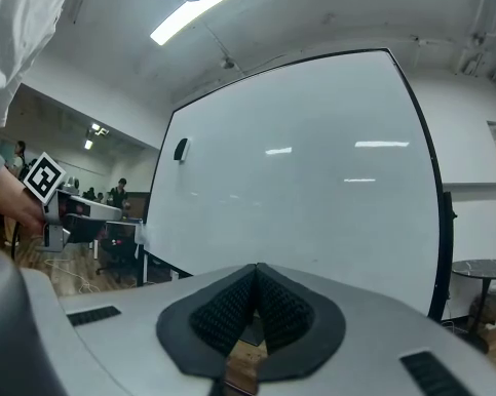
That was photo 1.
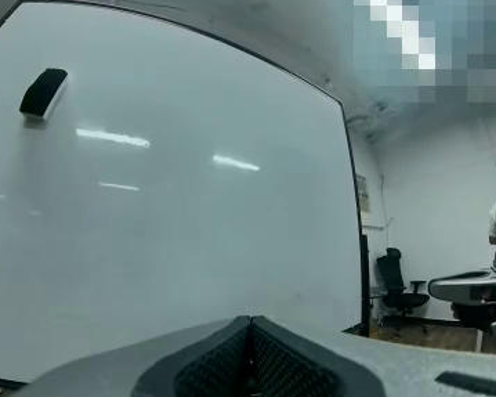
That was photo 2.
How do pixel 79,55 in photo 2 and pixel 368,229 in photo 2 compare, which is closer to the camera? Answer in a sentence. Pixel 79,55 in photo 2 is nearer the lens.
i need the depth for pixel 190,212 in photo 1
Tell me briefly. Depth: 0.62 m.
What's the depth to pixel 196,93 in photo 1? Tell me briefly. Looks like 2.46 m.
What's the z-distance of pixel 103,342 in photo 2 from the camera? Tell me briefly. Maybe 0.27 m.
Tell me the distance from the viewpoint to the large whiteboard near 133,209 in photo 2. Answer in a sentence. It's roughly 0.36 m from the lens.
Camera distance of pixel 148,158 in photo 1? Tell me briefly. 3.44 m.
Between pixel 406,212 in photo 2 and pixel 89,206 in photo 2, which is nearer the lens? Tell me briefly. Going with pixel 89,206 in photo 2.
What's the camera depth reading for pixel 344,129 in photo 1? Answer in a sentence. Pixel 344,129 in photo 1 sits about 0.38 m away.
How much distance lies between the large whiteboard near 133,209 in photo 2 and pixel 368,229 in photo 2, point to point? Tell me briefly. Estimated: 3.22 m.
